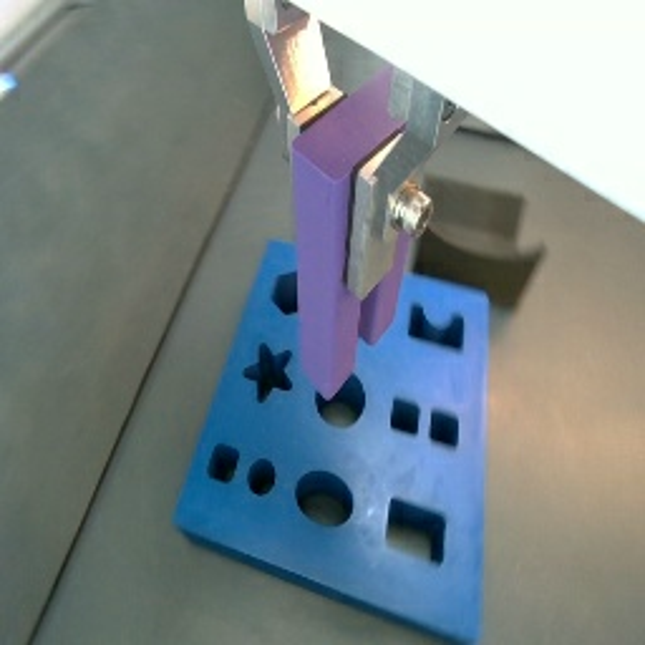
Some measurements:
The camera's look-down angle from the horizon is 56°.
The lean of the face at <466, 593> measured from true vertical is 90°.
